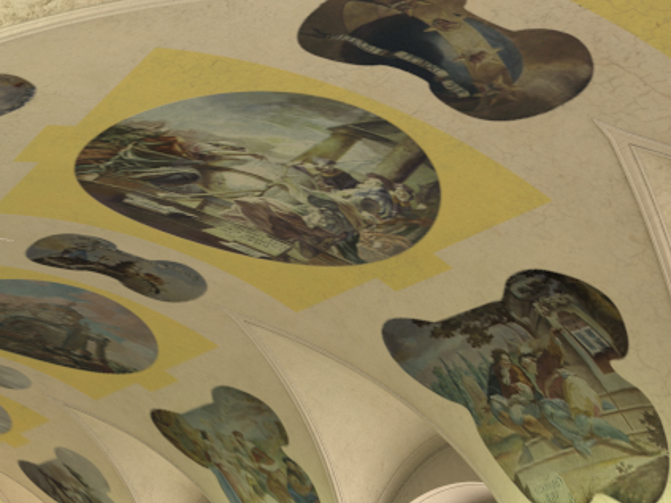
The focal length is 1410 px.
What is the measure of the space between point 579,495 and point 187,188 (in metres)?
5.91

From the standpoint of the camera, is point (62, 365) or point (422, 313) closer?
point (422, 313)

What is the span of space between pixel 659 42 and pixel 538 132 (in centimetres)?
187

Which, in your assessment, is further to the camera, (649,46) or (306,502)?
(306,502)

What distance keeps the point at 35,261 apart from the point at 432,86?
26.2 feet

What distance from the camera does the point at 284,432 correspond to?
847 inches

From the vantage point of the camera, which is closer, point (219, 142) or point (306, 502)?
point (219, 142)

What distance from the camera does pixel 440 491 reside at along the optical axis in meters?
20.8

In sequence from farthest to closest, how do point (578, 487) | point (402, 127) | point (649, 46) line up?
point (578, 487)
point (402, 127)
point (649, 46)

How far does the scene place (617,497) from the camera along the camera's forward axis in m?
16.3

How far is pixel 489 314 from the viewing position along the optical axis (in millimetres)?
16109

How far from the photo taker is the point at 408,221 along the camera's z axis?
15.2 meters

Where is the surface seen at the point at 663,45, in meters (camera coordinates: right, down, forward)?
(2.56, -1.60, 11.35)

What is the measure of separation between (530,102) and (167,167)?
439 centimetres

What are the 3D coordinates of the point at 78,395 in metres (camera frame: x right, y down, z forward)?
(-4.64, 2.60, 25.07)

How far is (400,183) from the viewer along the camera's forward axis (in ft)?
47.8

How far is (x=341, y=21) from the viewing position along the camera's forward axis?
11.8 metres

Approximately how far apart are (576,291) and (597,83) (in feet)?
11.1

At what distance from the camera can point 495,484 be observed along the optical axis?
18077 millimetres

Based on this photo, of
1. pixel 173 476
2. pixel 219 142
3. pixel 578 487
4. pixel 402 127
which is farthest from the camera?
pixel 173 476

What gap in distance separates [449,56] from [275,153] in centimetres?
292

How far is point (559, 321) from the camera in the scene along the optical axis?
15.4 m

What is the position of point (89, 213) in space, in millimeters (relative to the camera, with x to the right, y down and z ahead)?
(-2951, -459, 16783)
